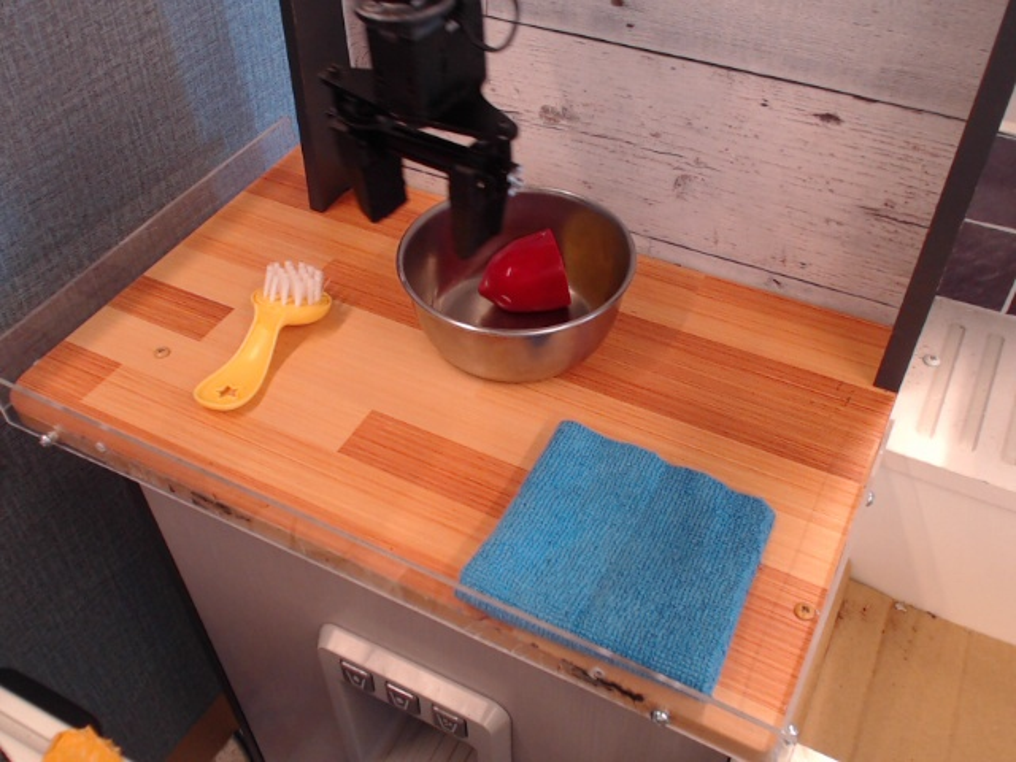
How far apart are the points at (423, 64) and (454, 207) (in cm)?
6.1
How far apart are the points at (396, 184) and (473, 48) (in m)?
0.084
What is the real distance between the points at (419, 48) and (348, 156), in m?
0.076
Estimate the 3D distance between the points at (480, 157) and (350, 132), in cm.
6.7
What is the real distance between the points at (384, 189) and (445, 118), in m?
0.071
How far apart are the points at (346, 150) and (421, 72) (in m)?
0.066
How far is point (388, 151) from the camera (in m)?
0.435
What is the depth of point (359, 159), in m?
0.437
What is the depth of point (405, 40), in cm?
37.8
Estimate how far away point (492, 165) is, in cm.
40.5
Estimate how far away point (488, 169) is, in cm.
40.4
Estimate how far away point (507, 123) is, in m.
0.395
